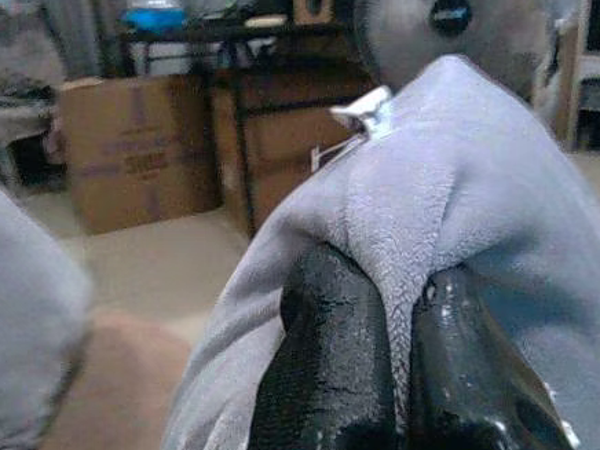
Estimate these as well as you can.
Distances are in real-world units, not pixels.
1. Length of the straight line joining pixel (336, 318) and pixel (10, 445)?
45.4 centimeters
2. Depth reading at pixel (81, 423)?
48.1 centimeters
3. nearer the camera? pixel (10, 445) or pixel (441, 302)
pixel (441, 302)
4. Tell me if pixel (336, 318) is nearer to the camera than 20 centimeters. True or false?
true
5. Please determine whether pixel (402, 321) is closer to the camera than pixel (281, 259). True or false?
true
